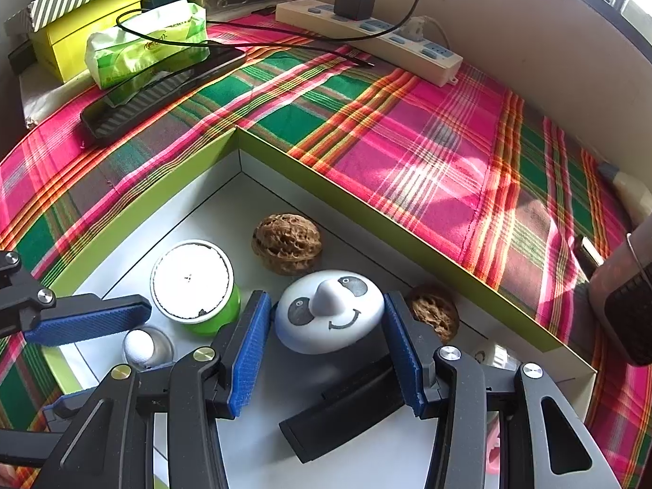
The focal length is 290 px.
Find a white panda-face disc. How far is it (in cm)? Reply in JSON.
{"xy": [326, 309], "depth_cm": 10.1}
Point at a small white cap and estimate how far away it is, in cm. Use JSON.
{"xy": [137, 341], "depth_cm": 8.3}
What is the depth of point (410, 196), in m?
0.178
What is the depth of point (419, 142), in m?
0.211
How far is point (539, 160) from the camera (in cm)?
23.8
